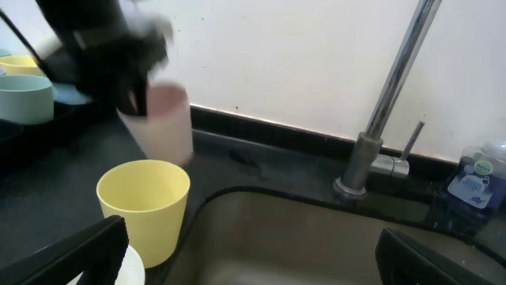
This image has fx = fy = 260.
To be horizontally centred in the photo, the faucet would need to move left.
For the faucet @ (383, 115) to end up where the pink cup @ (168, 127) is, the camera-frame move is 27.2 cm to the left, 2.2 cm down and 7.6 cm back.
